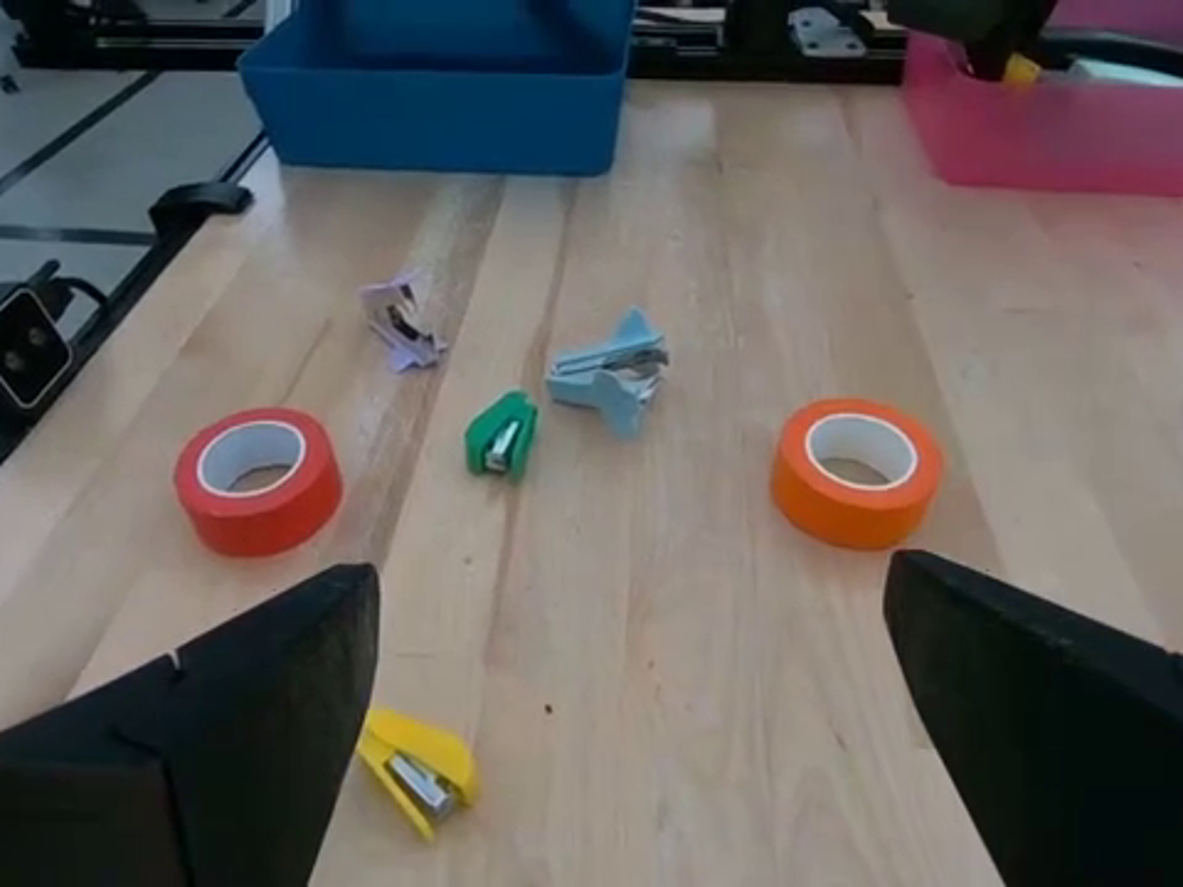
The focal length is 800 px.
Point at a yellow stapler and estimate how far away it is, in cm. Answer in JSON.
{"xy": [417, 760], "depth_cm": 23.6}
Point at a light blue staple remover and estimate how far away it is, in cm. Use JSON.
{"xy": [605, 378], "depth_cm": 34.5}
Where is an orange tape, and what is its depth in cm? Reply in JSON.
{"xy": [856, 516], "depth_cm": 29.5}
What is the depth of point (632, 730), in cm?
25.7
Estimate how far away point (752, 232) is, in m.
0.476
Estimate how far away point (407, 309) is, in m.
0.387
